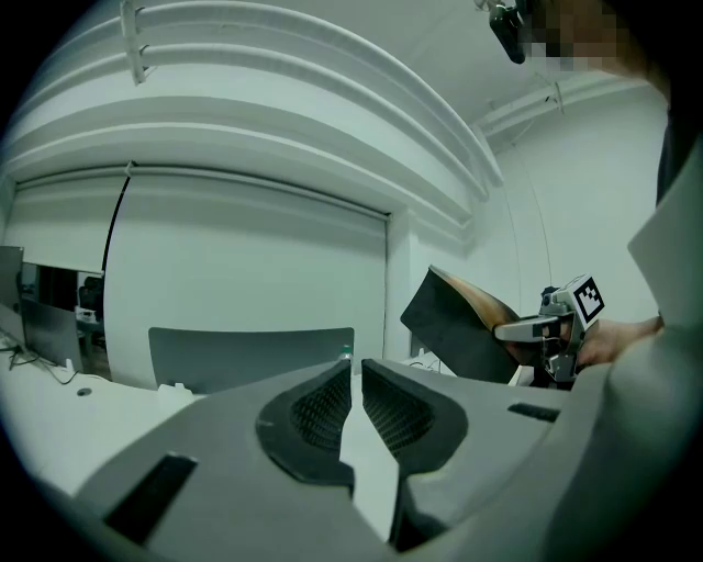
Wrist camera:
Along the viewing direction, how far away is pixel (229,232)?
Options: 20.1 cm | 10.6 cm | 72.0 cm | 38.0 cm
72.0 cm
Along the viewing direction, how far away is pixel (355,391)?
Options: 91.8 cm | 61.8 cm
61.8 cm
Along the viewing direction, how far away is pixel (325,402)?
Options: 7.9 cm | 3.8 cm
7.9 cm
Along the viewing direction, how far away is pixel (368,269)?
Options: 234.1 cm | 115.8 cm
115.8 cm
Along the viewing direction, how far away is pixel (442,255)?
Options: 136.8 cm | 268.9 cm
136.8 cm
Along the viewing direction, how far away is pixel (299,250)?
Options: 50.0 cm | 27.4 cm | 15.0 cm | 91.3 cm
91.3 cm
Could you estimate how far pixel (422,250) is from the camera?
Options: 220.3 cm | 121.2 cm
121.2 cm
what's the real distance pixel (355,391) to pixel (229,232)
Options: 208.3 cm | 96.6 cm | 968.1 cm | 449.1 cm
96.6 cm
